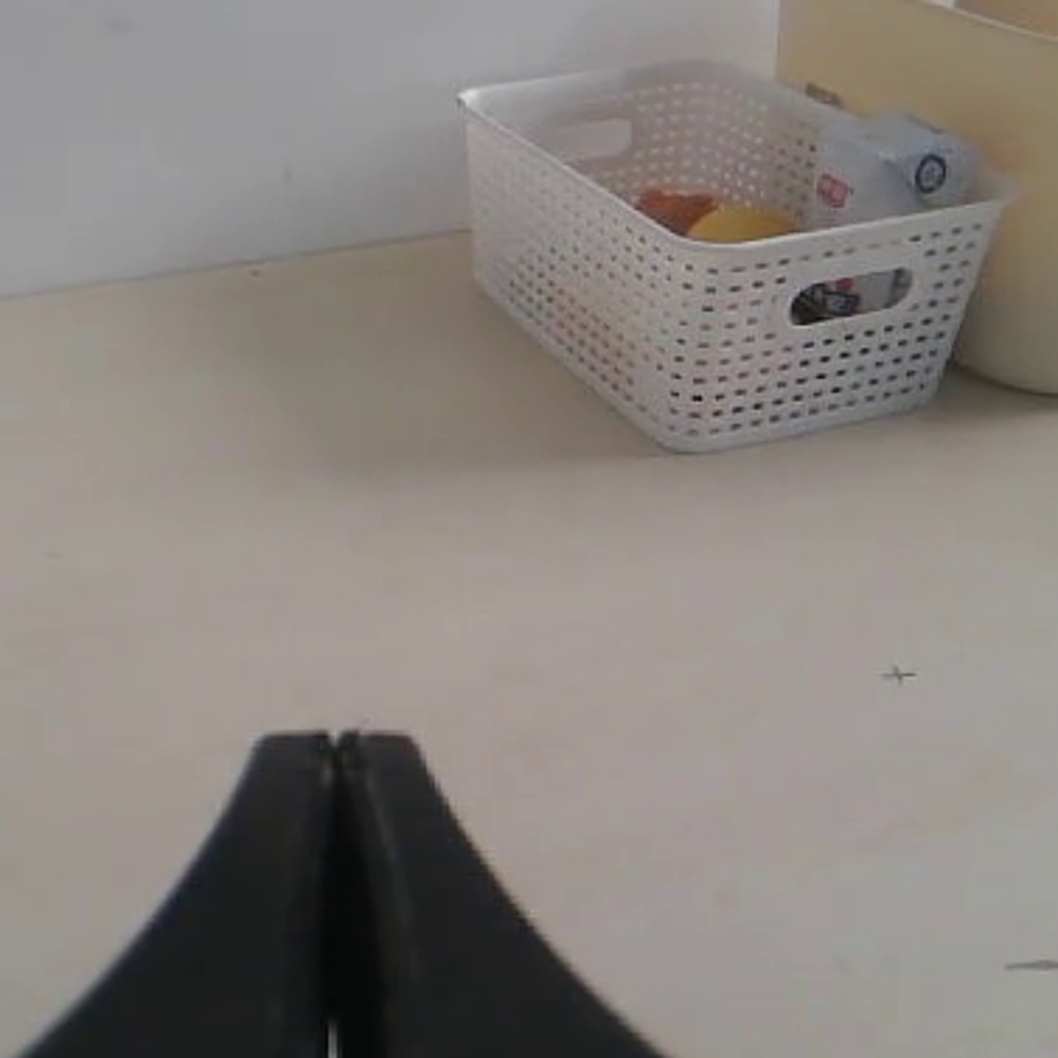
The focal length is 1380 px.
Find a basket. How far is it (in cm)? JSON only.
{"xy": [677, 329], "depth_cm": 51.7}
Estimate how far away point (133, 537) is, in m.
0.501
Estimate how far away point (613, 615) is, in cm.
45.5
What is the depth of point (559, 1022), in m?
0.074
